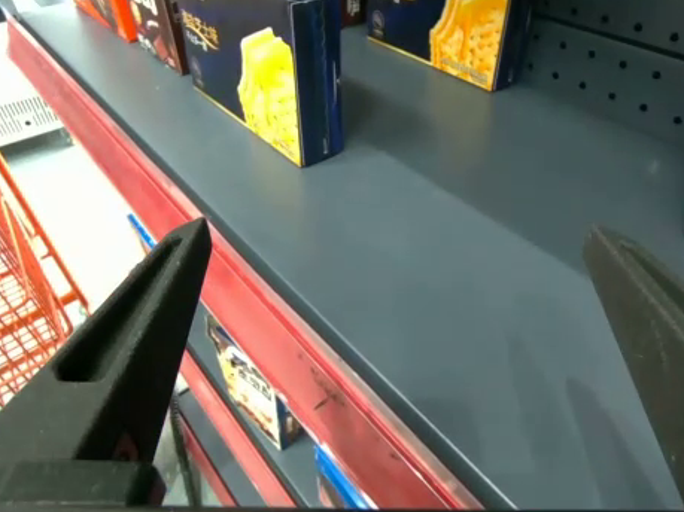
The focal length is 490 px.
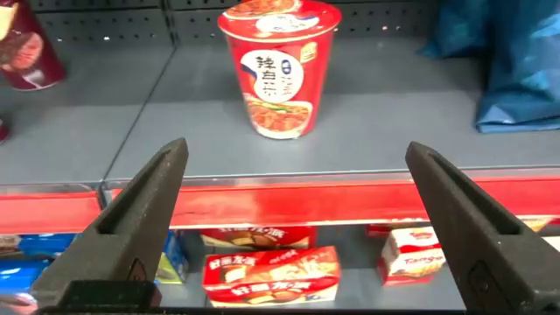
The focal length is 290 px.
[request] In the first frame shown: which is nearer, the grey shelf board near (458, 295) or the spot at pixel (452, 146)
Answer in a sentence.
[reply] The nearer one is the grey shelf board near (458, 295).
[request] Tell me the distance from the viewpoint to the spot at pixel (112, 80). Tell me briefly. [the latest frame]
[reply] Looks like 0.396 m.
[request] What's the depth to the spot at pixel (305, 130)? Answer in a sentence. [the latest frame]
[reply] The spot at pixel (305, 130) sits about 0.292 m away.
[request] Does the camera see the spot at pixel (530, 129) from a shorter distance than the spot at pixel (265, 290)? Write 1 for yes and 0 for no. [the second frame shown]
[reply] 1
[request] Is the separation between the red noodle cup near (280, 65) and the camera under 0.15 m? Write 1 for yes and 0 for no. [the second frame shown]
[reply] 0
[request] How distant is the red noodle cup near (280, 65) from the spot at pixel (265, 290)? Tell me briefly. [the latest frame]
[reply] Somewhere around 0.408 m.
